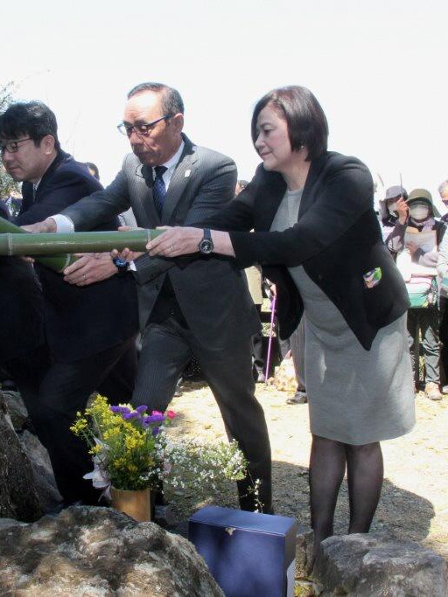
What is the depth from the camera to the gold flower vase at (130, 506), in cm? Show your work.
Edge pixels: (110, 502), (151, 502)
Actual size parallel to the image plane: about 19.0 cm
Size in the image = 151 - 110 = 41 px
Focal length: about 780 px
Distance = focal length * actual size / size in the image = 780 * 19.0 / 41 = 361.5 cm
